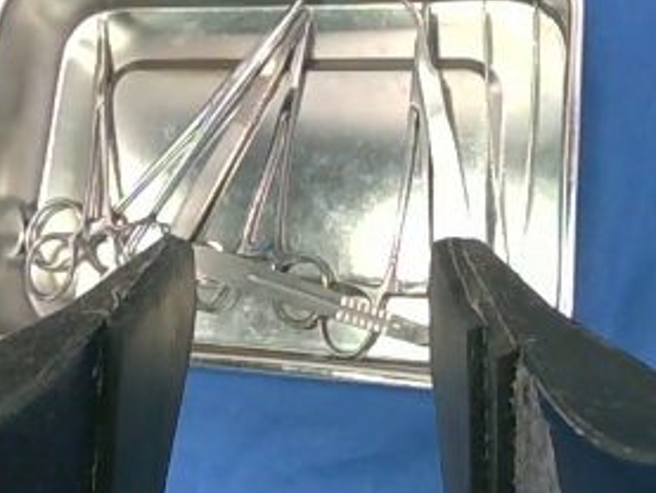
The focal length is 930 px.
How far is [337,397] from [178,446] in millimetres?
67

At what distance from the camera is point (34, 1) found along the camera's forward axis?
15.34 inches

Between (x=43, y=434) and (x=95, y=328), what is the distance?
0.91 inches

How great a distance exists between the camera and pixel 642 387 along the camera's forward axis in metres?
0.084

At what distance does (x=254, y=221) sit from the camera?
37.7 centimetres

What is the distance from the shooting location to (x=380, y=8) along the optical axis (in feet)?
1.228

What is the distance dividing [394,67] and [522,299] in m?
0.270

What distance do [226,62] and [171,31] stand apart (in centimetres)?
3.1

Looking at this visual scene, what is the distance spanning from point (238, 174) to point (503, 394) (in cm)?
29.9

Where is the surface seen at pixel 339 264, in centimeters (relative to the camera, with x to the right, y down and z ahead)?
(0.5, 0.6, 36.4)

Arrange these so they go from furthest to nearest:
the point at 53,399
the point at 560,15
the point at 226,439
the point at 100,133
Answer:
1. the point at 100,133
2. the point at 226,439
3. the point at 560,15
4. the point at 53,399

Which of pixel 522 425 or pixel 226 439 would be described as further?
pixel 226 439

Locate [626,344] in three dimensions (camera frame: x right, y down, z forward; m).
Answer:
(0.104, 0.034, 0.327)

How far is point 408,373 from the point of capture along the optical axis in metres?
0.348

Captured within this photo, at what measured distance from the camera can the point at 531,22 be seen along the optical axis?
0.355m

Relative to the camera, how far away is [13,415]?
0.256 ft

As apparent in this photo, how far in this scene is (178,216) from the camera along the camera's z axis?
0.387 m

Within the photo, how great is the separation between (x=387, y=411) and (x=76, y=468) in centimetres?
26.6

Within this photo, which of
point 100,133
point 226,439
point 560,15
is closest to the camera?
point 560,15

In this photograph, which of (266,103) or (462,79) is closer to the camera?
(462,79)

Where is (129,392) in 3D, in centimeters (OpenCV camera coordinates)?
(-2.3, 1.6, 10.9)

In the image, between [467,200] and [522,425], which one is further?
[467,200]

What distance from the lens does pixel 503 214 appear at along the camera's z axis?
13.69 inches
